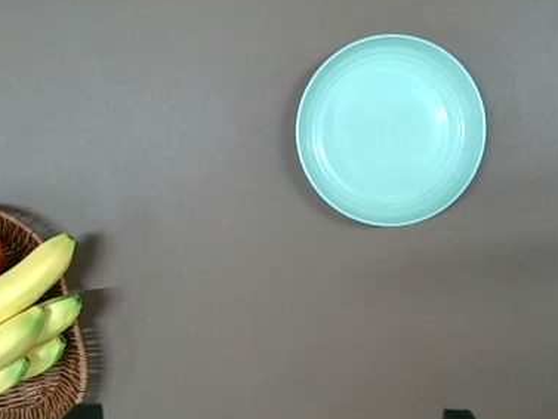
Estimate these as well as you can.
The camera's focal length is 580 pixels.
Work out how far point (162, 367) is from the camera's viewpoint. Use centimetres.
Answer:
65.9 cm.
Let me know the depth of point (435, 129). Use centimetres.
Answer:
61.1 cm.
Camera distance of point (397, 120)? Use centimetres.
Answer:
61.3 cm.
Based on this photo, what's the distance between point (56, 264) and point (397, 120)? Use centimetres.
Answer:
38.3 cm.
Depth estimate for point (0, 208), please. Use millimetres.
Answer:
651 mm.
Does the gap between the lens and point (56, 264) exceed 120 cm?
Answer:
No.
